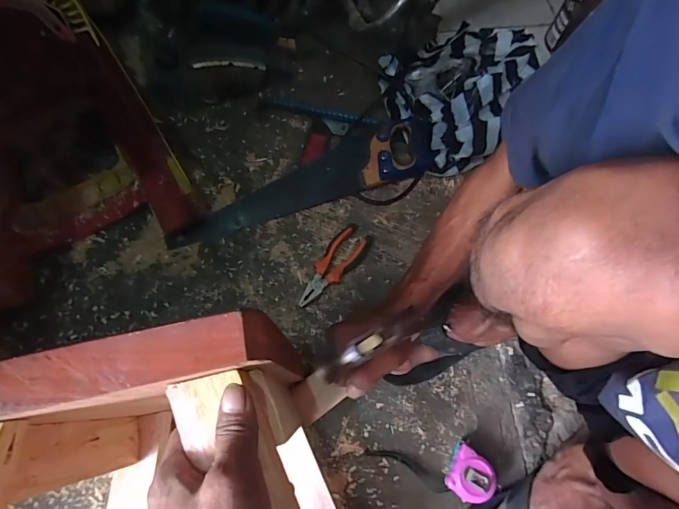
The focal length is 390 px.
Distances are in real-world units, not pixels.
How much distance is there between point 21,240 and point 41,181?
4.95 inches

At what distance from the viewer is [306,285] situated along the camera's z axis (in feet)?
2.06

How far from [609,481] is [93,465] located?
0.51 metres

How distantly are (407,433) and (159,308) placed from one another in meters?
0.42

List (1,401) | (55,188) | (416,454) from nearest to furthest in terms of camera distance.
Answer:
(1,401), (416,454), (55,188)

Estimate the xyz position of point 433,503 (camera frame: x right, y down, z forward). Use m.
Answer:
(0.126, 0.335, 0.528)

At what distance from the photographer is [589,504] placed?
0.46 meters

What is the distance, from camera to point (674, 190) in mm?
184

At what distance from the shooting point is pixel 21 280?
58.4 cm

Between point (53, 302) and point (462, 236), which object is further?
point (53, 302)

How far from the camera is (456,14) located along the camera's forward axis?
2.875ft

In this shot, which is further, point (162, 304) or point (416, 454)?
point (162, 304)

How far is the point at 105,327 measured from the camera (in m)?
0.59

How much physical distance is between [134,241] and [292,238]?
0.27 meters

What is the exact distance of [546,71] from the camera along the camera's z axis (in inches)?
13.62

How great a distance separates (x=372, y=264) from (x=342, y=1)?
0.53 metres

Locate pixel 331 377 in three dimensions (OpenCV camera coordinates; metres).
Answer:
(-0.007, 0.097, 0.305)

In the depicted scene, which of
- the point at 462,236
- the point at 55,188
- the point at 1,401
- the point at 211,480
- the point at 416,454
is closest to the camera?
the point at 211,480

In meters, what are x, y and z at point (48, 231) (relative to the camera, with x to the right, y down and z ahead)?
(-0.491, -0.039, 0.620)

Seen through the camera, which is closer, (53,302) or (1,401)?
(1,401)

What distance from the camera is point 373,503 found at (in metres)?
0.52

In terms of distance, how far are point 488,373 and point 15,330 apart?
29.15 inches

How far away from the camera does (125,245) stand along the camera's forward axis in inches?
24.98
